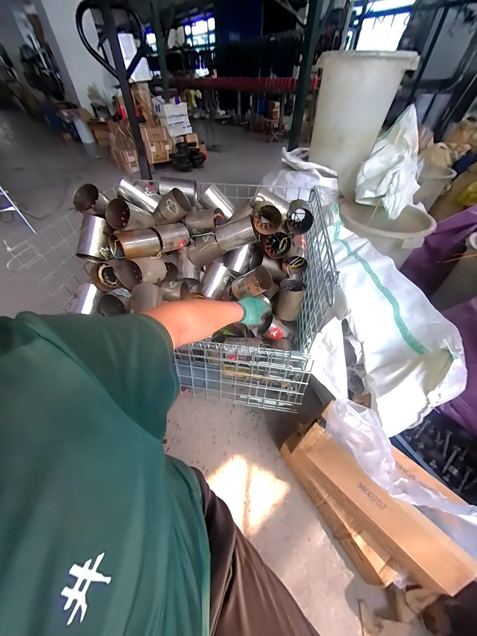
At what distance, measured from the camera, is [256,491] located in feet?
2.360

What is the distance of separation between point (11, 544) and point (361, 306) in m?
0.792

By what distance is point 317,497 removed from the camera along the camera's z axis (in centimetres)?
66.3

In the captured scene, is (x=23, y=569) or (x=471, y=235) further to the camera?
(x=471, y=235)

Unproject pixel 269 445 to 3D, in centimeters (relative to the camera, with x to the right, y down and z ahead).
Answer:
(11.4, 46.8, 80.7)

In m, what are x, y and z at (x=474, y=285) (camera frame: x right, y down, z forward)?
(0.895, -0.124, 0.833)

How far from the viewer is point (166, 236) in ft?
2.626

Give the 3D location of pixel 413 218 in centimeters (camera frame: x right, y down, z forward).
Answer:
(86.3, -49.3, 108.4)

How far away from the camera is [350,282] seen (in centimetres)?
73.9

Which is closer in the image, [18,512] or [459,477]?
[18,512]

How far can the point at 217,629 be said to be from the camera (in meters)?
0.289

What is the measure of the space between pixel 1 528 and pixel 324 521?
822mm

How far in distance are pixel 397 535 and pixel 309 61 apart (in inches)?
116.77

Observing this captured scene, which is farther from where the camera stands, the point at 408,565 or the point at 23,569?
the point at 408,565

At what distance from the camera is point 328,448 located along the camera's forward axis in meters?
0.568

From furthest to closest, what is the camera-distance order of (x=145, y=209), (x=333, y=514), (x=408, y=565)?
(x=145, y=209)
(x=333, y=514)
(x=408, y=565)

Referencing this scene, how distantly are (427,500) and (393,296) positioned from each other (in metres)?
0.519

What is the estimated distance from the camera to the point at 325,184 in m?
1.201

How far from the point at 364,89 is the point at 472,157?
1553 millimetres

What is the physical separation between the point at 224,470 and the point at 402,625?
53.7cm

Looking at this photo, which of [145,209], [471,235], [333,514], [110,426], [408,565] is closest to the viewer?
[110,426]

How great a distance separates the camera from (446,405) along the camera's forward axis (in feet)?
2.302

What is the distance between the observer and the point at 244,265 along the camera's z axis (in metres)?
0.842
